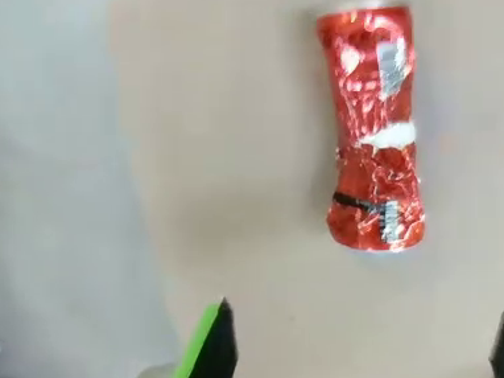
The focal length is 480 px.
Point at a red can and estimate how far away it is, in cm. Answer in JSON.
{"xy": [375, 216], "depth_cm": 24.9}
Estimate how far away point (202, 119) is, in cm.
24.9
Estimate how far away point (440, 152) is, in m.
0.29
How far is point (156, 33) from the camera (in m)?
0.23
